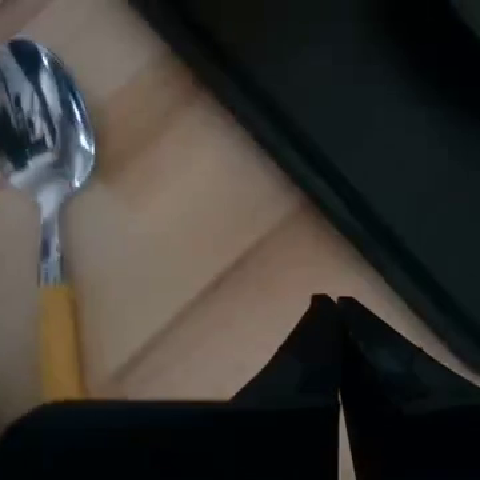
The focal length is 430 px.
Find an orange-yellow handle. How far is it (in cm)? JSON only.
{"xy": [63, 386], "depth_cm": 17.5}
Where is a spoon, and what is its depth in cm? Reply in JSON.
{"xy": [39, 131], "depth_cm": 16.9}
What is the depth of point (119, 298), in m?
0.186
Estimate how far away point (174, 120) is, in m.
0.181
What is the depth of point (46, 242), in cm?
17.7
